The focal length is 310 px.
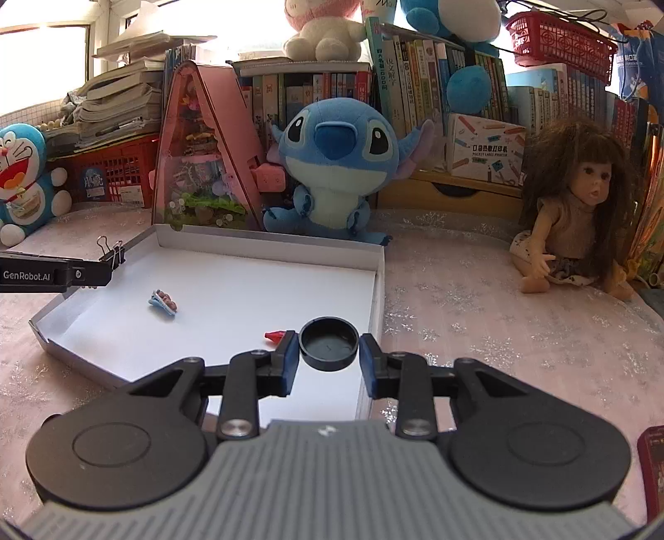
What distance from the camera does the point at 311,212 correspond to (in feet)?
1.210

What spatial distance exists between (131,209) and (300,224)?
0.355 m

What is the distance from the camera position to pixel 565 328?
10.07 inches

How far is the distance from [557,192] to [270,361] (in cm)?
41.1

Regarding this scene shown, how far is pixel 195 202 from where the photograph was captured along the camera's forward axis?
39.7 cm

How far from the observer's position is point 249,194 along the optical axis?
0.382 m

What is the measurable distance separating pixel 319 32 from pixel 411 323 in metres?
0.478

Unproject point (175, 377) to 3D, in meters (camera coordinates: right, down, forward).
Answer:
(-0.044, 0.033, 0.078)

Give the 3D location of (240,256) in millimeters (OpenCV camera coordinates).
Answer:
(-104, -10, 361)

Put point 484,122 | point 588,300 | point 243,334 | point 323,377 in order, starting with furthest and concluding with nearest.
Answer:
point 484,122
point 588,300
point 243,334
point 323,377

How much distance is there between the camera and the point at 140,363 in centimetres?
20.9

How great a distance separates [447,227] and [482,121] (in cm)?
17.2

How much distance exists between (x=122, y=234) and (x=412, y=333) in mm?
444

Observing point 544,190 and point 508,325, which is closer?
point 508,325

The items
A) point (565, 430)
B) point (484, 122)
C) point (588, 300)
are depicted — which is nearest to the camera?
point (565, 430)

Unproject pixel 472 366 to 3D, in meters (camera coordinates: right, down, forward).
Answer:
(0.044, 0.031, 0.083)

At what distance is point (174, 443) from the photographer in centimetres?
4.7

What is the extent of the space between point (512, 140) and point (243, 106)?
0.403 metres

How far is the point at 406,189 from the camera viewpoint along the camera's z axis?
0.438m

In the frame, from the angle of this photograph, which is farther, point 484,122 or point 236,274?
point 484,122

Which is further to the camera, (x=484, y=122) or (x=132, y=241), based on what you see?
(x=484, y=122)

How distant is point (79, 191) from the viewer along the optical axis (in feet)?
1.686

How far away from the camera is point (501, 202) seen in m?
0.415
